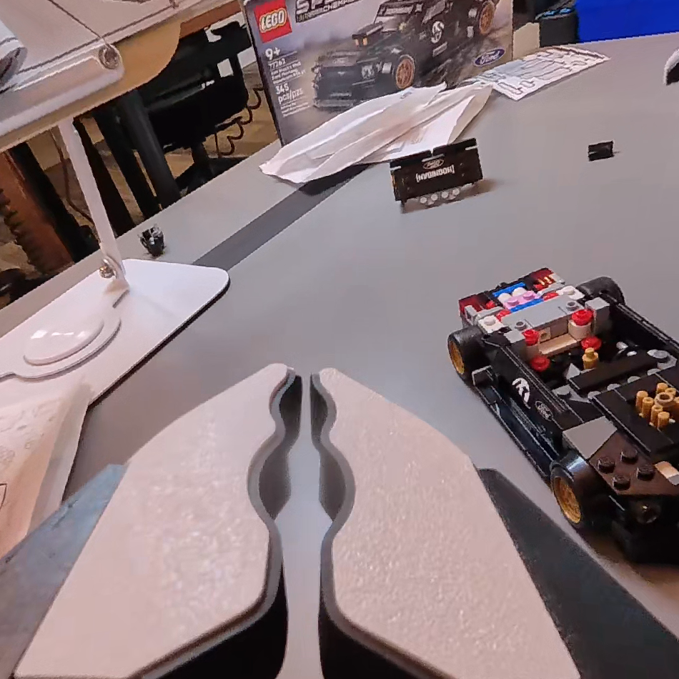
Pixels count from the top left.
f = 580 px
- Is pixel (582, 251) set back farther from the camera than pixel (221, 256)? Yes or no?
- No
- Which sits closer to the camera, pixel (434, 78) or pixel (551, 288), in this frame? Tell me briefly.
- Closer: pixel (551, 288)
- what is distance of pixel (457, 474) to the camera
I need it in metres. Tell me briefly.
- Looks like 0.092 meters.
